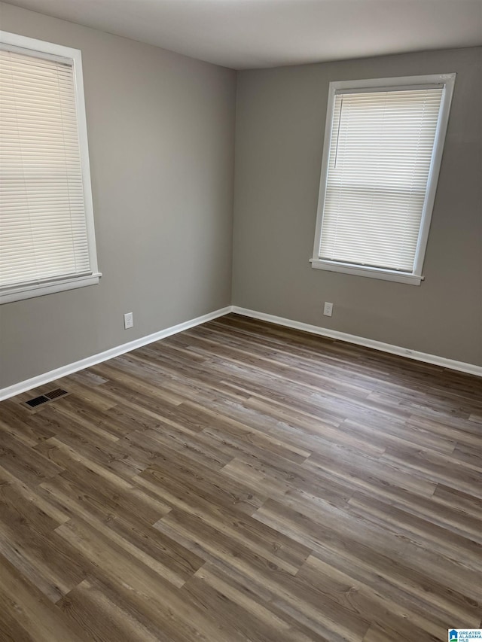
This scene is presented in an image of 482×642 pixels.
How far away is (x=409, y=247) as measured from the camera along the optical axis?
371cm

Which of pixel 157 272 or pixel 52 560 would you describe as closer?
pixel 52 560

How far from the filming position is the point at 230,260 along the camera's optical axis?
4.80 metres

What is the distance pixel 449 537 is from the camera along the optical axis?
79.5 inches

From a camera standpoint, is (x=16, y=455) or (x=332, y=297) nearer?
(x=16, y=455)

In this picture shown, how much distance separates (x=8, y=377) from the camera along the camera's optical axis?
3.00 m

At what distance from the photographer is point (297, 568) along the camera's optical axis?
71.9 inches

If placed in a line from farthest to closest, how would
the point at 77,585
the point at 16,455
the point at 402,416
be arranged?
1. the point at 402,416
2. the point at 16,455
3. the point at 77,585

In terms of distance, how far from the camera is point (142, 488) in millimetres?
2238

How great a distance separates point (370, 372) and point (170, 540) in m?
2.25

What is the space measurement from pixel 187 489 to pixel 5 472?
96 centimetres

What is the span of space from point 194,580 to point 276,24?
3.02 m

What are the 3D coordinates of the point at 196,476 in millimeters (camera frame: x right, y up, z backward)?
(-239, -829, -2342)

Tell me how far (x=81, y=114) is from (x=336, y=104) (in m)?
2.11

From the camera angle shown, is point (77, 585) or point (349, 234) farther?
point (349, 234)

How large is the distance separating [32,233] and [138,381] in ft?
4.17

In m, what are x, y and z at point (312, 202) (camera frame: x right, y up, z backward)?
(0.68, 1.11, -4.12)

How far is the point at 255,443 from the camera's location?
2.64m

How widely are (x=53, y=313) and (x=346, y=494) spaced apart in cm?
231

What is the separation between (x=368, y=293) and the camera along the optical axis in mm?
4012

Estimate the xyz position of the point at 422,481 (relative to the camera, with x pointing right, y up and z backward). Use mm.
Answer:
(984, -872, -2383)

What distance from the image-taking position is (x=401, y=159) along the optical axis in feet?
11.8

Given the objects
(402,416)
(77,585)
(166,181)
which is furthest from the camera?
(166,181)
